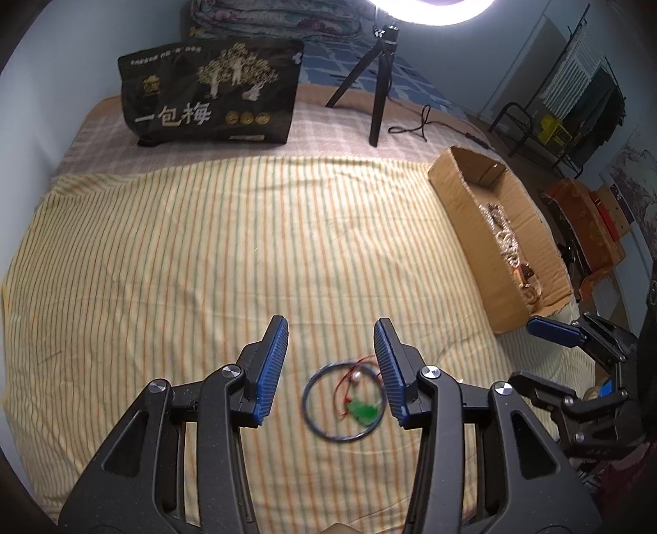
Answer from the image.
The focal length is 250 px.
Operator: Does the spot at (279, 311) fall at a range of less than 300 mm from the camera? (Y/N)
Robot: Y
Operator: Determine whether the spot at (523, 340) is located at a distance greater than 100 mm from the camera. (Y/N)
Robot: Y
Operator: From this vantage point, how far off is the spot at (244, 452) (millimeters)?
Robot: 144
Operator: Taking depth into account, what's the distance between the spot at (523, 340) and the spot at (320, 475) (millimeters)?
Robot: 292
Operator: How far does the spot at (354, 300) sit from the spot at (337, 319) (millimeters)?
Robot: 25
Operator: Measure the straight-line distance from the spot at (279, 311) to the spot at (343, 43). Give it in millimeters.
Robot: 1151
